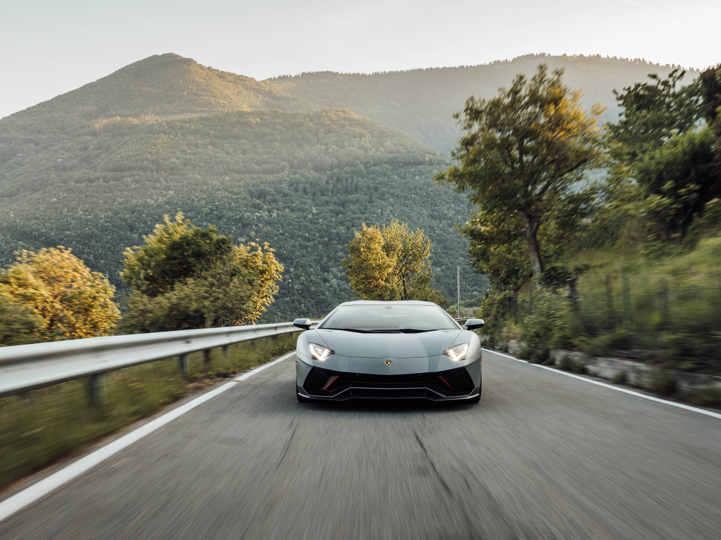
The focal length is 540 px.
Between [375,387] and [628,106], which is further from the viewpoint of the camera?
[628,106]

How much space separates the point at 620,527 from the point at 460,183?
74.9 ft

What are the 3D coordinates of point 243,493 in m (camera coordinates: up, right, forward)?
(-1.23, -0.64, 2.99)

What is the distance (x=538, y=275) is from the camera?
21.9m

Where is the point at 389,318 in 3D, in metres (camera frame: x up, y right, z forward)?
(-0.60, 0.37, 6.68)

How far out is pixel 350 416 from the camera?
514cm

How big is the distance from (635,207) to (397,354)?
62.3ft

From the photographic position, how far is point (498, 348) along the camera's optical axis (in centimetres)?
1798

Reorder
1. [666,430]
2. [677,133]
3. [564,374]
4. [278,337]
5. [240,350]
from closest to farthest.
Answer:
[666,430]
[564,374]
[240,350]
[278,337]
[677,133]

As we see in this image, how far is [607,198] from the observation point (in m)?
23.5

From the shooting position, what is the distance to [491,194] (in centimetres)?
2314

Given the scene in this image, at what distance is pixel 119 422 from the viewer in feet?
16.2

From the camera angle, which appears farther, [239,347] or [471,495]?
[239,347]

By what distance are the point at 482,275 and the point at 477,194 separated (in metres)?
31.7

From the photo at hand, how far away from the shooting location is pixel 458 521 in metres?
2.51

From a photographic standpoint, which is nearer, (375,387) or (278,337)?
(375,387)

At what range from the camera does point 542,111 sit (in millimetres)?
22947

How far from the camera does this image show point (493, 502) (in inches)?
109

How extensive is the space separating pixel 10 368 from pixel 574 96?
23.7m

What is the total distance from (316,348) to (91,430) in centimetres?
215

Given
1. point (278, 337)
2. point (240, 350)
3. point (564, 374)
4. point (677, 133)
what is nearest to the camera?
point (564, 374)

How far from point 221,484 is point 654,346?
273 inches

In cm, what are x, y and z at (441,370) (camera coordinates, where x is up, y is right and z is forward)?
(-100, 81, 530)
